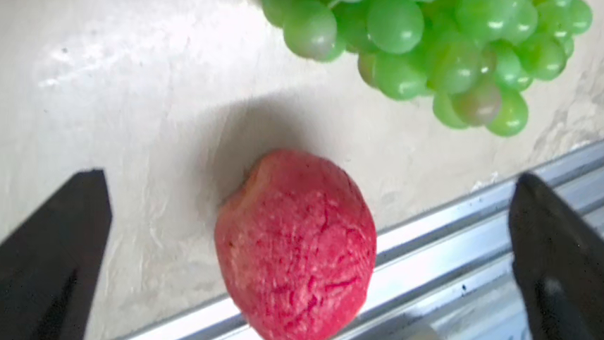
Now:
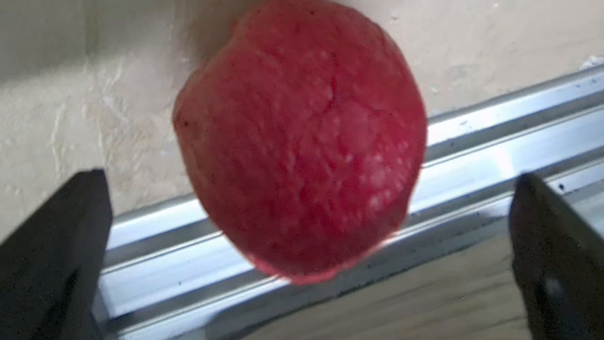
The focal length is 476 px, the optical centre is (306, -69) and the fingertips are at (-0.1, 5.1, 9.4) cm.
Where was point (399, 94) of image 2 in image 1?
[361, 218]
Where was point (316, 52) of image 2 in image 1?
[313, 193]
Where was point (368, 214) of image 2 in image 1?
[346, 300]
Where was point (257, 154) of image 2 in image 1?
[281, 262]
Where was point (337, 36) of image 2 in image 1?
[324, 181]
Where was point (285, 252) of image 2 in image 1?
[291, 331]
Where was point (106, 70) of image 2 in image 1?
[155, 207]
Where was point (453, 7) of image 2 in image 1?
[386, 151]
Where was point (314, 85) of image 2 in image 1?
[314, 214]
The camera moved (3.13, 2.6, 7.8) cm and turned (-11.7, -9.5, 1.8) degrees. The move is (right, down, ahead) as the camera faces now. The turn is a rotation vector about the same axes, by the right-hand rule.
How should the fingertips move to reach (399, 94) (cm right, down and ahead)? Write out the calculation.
In image 1: (361, 218)
Lens distortion: small
Without the rotation = (361, 218) rotated by (11.7, 9.5, -1.8) degrees = (441, 102)
Shift in x = 441 − 399 = 42 px
Pixels from centre = 441 − 306 = 135 px
Depth = (focal length × move right − pixels from centre × move ahead) / shift = (476 × 3.13 − 135 × 7.8) / 42 = (1489.88 − 1053) / 42 = 436.88 / 42 = 10.4 cm
Right of the camera ≈ 2.1 cm
Down from the camera ≈ 3.4 cm
Offset = (right, down, depth) − fingertips = (2.1, 3.4, 10.4) − (-0.1, 5.1, 9.4) = (2.2, -1.7, 1.0) cm
Would the fingertips close on that exact spot? no
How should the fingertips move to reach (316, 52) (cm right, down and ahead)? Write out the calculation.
In image 1: (313, 193)
Lens distortion: small
Without the rotation = (313, 193) rotated by (11.7, 9.5, -1.8) degrees = (395, 79)
Shift in x = 395 − 316 = 79 px
Pixels from centre = 395 − 306 = 89 px
Depth = (focal length × move right − pixels from centre × move ahead) / shift = (476 × 3.13 − 89 × 7.8) / 79 = (1489.88 − 694.2) / 79 = 795.68 / 79 = 10.1 cm
Right of the camera ≈ 0.2 cm
Down from the camera ≈ 2.4 cm
Offset = (right, down, depth) − fingertips = (0.2, 2.4, 10.1) − (-0.1, 5.1, 9.4) = (0.3, -2.7, 0.7) cm
Would the fingertips close on that exact spot? no
